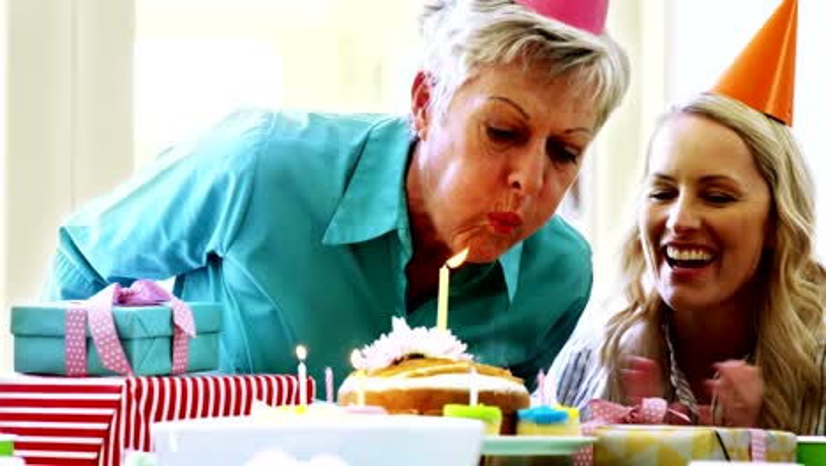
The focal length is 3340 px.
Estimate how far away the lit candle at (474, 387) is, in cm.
317.4
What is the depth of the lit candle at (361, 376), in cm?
324.9
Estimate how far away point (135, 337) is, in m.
3.404
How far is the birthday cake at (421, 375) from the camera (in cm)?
326.2
